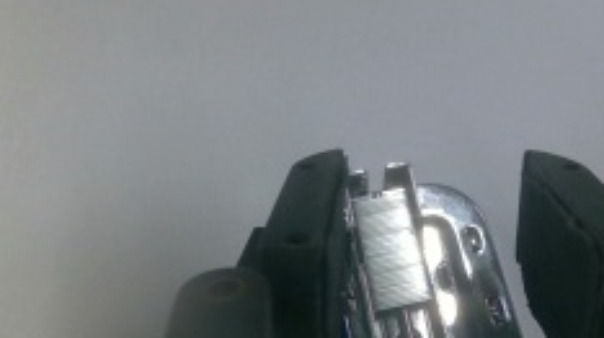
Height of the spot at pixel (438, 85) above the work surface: 0.0 cm.
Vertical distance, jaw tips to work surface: 4.3 cm.
